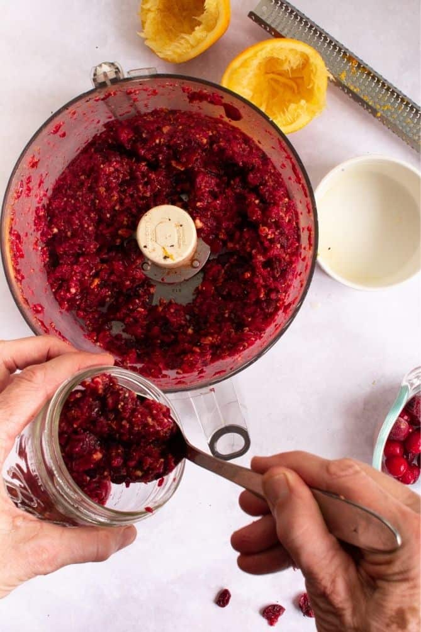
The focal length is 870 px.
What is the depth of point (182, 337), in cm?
59.9
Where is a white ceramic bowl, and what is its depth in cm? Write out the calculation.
Location: (370, 222)
Opposite edges: (370, 289), (371, 155)
Size in pixels = sqrt((371 - 370)**2 + (289 - 155)**2) = 134 px
Physical size ~ 9.6 cm
Depth = focal length * physical size / size in pixels = 870 * 9.6 / 134 = 62.3 cm
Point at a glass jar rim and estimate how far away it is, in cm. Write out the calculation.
Location: (59, 462)
Opposite edges: (90, 520), (99, 366)
Size in pixels = sqrt((99 - 90)**2 + (520 - 366)**2) = 154 px
Physical size ~ 8.3 cm
Depth = focal length * physical size / size in pixels = 870 * 8.3 / 154 = 46.9 cm
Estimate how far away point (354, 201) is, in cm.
63.0
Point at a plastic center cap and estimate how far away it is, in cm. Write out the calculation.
Location: (167, 236)
Opposite edges: (152, 208), (182, 265)
Size in pixels = sqrt((182 - 152)**2 + (265 - 208)**2) = 64 px
Physical size ~ 4.3 cm
Depth = focal length * physical size / size in pixels = 870 * 4.3 / 64 = 58.5 cm
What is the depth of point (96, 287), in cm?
60.1
